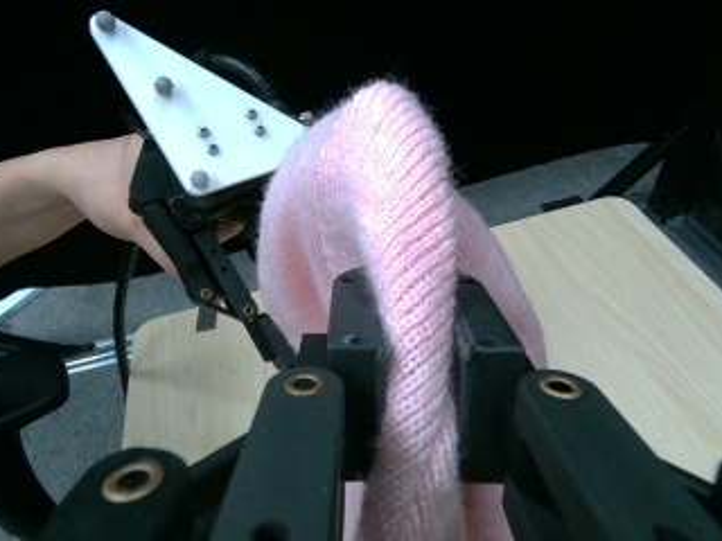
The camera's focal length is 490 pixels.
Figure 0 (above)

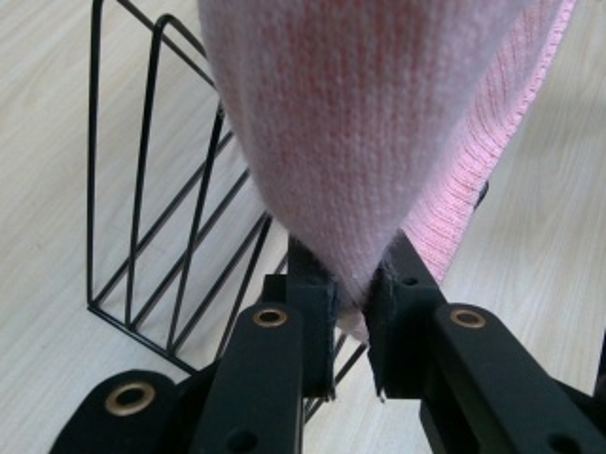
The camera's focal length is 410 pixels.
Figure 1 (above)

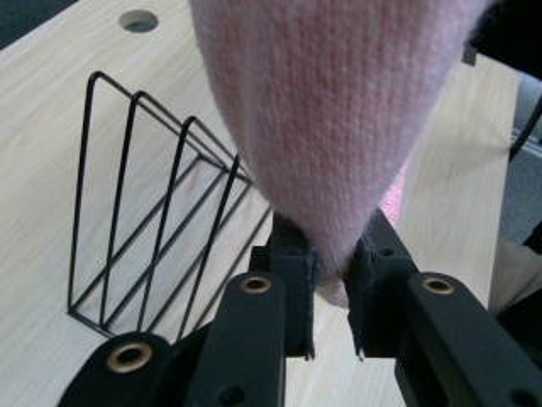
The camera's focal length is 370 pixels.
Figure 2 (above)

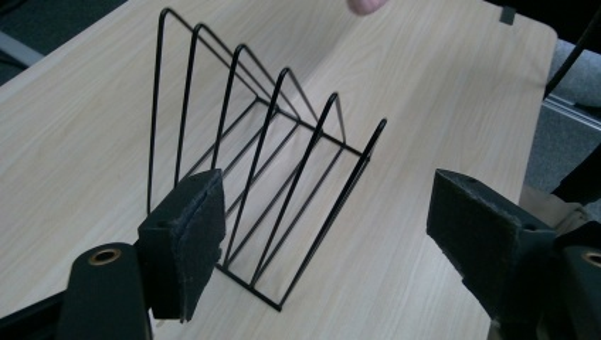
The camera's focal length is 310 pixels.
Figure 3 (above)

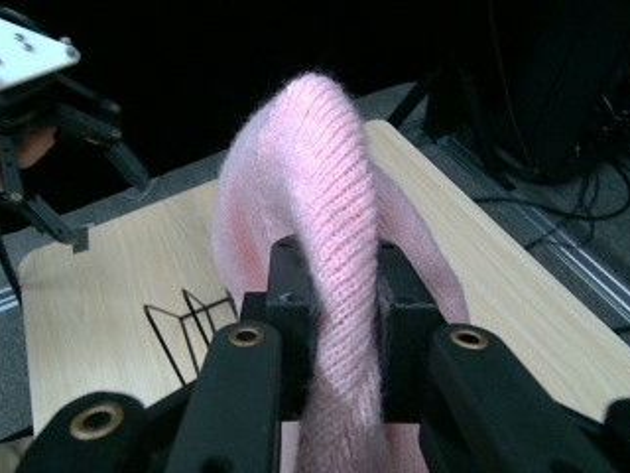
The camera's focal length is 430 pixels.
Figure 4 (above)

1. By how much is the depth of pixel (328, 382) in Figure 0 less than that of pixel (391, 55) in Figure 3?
377 mm
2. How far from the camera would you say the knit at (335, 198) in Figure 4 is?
84 mm
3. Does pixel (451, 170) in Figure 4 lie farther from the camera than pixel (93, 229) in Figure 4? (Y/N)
Y
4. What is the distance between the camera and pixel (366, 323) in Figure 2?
81 mm
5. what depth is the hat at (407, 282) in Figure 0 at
83 mm
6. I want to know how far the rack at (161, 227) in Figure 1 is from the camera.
309 mm
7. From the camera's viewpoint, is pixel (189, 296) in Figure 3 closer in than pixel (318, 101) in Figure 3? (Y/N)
Y
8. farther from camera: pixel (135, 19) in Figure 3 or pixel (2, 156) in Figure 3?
pixel (135, 19) in Figure 3
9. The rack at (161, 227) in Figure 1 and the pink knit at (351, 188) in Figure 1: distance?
261 mm
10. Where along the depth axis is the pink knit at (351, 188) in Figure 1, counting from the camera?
74 mm
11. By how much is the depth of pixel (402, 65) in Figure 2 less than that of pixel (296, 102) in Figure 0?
978 mm
